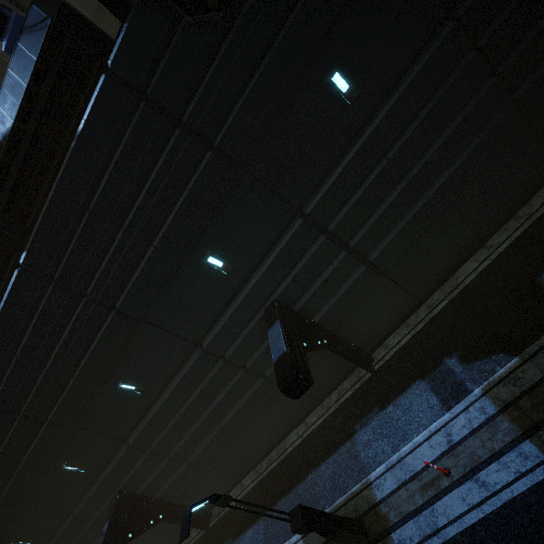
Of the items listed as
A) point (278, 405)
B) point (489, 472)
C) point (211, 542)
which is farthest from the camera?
point (211, 542)

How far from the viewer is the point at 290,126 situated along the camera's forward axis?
8086 mm

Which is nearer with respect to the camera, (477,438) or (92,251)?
(477,438)

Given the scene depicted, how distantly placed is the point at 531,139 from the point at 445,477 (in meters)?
10.1

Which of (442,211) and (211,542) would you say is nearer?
(442,211)

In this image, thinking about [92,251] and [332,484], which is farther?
[332,484]

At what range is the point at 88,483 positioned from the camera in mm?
13443

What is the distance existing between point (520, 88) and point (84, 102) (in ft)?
38.2

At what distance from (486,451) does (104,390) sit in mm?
12380

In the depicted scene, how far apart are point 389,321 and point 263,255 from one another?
5.73 meters

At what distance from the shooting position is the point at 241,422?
12.6 meters

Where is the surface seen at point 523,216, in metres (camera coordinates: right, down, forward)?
(8.16, -1.79, 9.59)

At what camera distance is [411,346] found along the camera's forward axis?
1052cm

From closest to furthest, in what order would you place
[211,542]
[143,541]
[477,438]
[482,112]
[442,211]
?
1. [477,438]
2. [482,112]
3. [442,211]
4. [211,542]
5. [143,541]

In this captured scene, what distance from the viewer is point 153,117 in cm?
745

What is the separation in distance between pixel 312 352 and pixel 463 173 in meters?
7.93

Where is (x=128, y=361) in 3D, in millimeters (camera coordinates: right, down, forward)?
(-5248, 3261, 10776)

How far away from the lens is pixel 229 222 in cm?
902

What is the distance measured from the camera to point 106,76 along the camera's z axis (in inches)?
276

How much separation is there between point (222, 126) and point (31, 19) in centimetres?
486

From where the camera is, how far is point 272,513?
11.8m

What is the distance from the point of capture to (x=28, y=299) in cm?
909

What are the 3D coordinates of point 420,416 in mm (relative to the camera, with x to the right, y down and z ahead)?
(4559, 4450, 8955)
